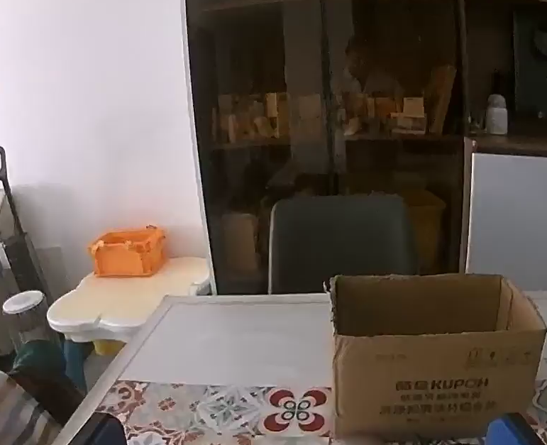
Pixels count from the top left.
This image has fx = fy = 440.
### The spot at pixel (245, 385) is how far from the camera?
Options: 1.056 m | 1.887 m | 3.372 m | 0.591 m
0.591 m

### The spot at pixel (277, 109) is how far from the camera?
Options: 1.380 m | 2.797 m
1.380 m

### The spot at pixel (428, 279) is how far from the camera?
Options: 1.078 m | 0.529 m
0.529 m

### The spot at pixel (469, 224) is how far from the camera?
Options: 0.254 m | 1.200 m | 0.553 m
1.200 m

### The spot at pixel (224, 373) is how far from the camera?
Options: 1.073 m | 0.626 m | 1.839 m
0.626 m

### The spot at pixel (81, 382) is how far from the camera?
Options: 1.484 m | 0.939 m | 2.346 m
1.484 m

